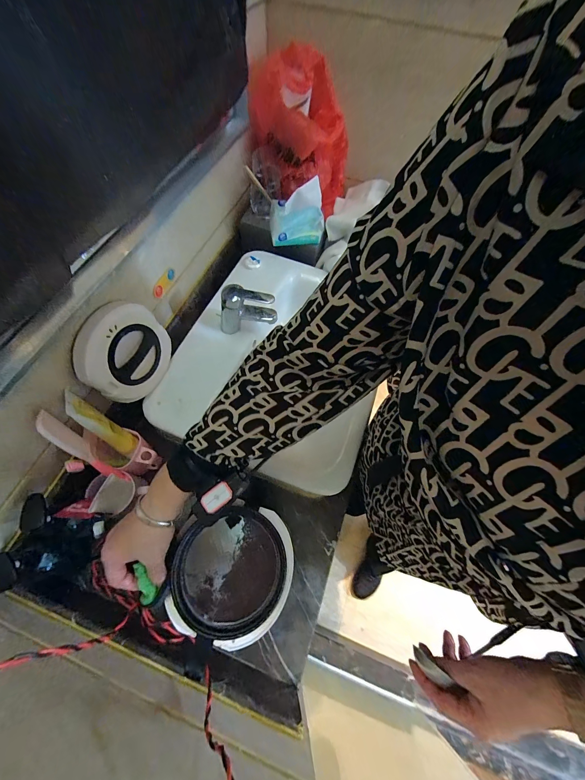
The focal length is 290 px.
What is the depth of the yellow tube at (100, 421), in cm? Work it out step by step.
Edge pixels: (64, 402), (136, 448)
True size ~ 14.9 cm
Apparent size = sqrt((136 - 64)**2 + (448 - 402)**2) = 85 px
Depth = focal length * true size / apparent size = 290 * 14.9 / 85 = 50.8 cm
